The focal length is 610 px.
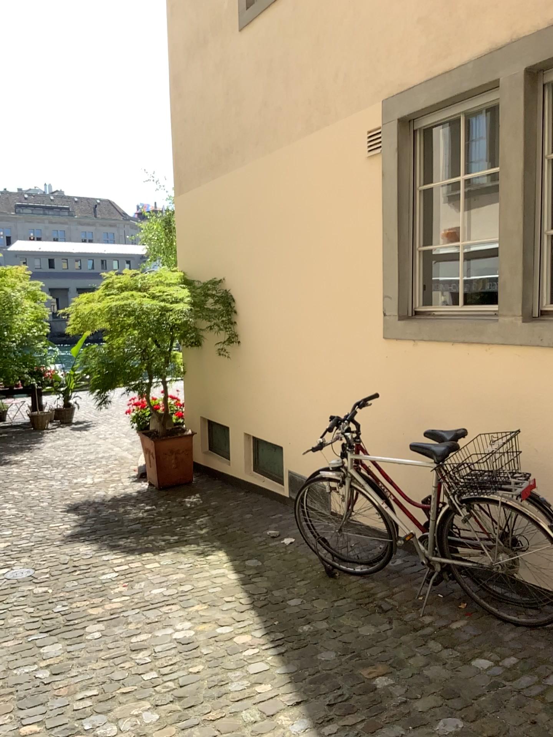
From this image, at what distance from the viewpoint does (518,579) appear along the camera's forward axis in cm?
334

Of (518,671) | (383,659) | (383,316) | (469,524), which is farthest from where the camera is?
(383,316)

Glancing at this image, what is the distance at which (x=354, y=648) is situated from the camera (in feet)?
9.48

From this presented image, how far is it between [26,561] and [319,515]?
212 cm

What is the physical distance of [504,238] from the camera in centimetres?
322

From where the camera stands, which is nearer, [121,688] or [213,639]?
[121,688]

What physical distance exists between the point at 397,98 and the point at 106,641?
11.6ft

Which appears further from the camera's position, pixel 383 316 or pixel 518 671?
pixel 383 316

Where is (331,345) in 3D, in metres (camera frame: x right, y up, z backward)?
(0.41, 0.16, -4.66)

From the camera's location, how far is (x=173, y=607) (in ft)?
11.3

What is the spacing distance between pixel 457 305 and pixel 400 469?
118 cm

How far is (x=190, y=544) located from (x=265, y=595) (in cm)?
113

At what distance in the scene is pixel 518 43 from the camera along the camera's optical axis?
3.08 meters

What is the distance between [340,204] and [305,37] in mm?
1354

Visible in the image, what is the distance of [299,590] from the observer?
3.61 metres

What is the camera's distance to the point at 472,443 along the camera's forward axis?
3525mm

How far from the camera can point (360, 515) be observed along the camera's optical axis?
14.8ft

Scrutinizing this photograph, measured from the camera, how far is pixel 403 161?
158 inches

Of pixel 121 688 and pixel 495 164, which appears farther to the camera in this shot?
pixel 495 164

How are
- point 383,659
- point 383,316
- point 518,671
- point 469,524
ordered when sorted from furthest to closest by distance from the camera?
point 383,316 > point 469,524 > point 383,659 > point 518,671

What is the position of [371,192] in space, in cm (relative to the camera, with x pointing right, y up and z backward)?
(65, 120, -425)

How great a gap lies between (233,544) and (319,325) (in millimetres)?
1763

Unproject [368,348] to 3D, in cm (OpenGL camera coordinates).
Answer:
(64, 13, -432)
